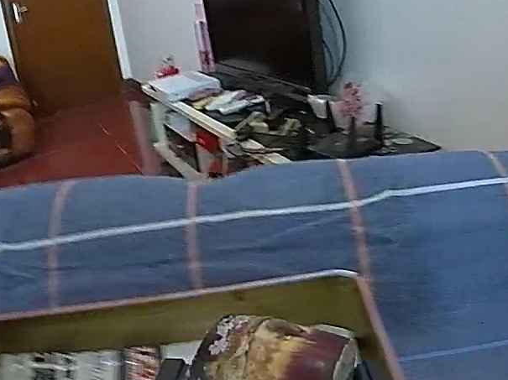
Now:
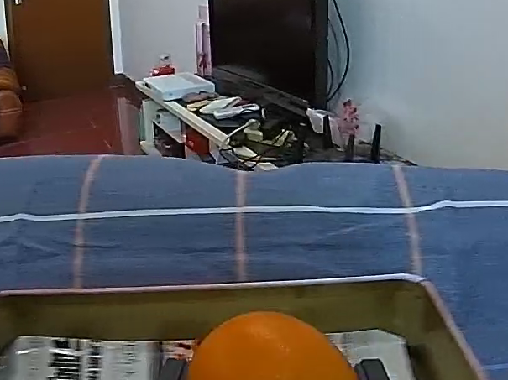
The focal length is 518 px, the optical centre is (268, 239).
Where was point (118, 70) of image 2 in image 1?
[126, 74]
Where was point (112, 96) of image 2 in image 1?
[123, 101]
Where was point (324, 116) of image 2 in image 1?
[325, 101]
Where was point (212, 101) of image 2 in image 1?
[217, 97]
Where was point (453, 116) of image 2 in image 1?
[452, 88]
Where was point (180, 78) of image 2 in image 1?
[184, 77]
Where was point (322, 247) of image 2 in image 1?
[270, 249]
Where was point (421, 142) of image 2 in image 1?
[424, 118]
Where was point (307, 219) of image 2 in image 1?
[254, 223]
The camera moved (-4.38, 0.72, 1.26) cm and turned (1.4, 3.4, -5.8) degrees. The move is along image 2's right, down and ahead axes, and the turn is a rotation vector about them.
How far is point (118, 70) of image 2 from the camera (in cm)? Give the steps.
In image 1: (126, 74)
Lens distortion: too large to triangulate
Estimated depth: about 415.8 cm
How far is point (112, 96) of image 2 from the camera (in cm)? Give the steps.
In image 1: (123, 101)
Lens distortion: too large to triangulate
Estimated depth: about 392.1 cm
